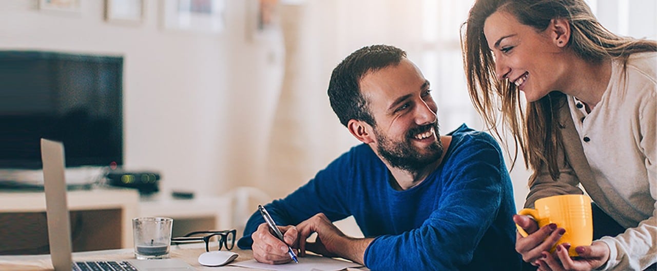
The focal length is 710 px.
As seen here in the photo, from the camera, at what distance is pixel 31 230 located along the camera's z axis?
3018mm

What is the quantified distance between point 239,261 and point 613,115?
31.8 inches

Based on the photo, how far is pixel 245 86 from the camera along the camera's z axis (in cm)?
413

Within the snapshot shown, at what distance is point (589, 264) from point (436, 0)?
211cm

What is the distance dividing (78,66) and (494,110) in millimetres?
2336

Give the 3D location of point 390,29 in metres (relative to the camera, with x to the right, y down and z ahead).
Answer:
(0.30, -0.51, 3.37)

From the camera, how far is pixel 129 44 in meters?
3.67

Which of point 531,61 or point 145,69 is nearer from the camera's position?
point 531,61

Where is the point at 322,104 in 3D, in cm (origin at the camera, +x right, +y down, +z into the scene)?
(-3, -17, 374)

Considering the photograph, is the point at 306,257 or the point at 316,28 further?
the point at 316,28

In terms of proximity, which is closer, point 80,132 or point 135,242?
point 135,242

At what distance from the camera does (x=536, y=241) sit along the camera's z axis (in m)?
1.22

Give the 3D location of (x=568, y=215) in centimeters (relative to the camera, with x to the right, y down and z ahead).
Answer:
(40, 14, 119)

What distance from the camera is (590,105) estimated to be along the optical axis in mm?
1459

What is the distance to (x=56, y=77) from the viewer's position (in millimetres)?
3299

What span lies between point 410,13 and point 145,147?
157 cm

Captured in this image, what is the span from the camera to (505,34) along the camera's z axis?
142cm

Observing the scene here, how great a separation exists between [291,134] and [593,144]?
249cm

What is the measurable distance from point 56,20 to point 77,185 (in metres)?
0.84

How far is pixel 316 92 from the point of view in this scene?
12.4ft

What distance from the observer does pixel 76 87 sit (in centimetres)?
334
